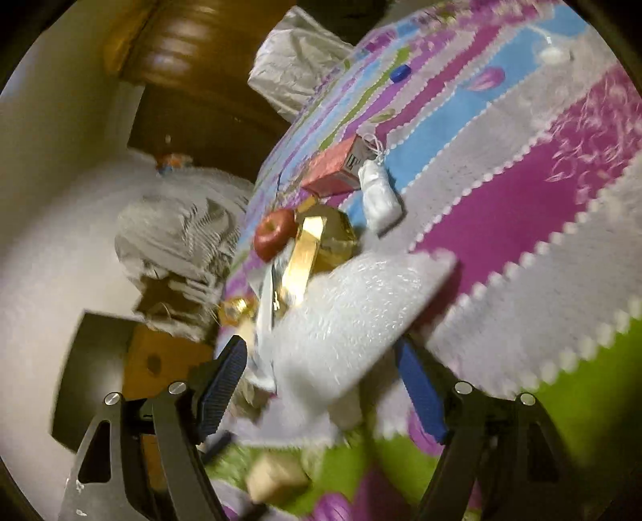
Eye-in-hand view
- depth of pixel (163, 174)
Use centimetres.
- 211.4 centimeters
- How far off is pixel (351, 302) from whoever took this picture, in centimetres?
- 11.7 centimeters
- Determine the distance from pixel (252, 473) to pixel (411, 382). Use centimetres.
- 15.1 centimeters
